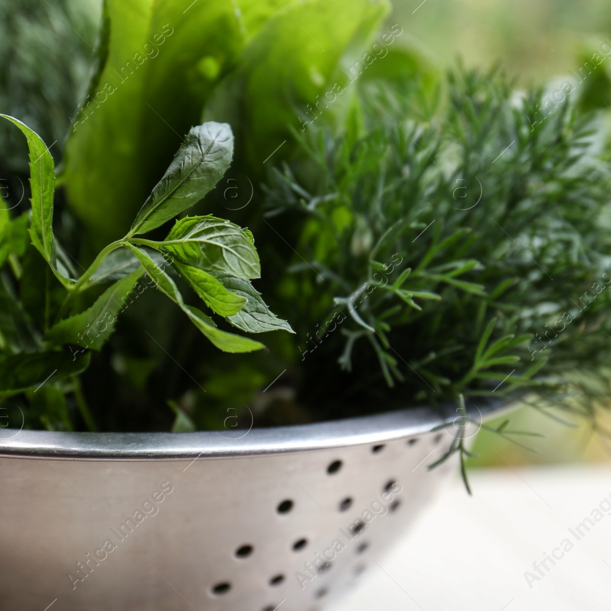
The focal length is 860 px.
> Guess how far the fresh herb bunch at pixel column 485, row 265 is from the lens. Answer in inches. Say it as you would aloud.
ten inches
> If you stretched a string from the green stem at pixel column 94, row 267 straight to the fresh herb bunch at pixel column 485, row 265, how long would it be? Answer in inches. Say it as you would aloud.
five inches
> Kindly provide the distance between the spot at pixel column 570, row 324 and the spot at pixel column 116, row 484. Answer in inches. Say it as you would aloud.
five inches
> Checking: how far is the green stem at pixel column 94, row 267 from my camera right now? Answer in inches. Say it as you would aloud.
seven inches
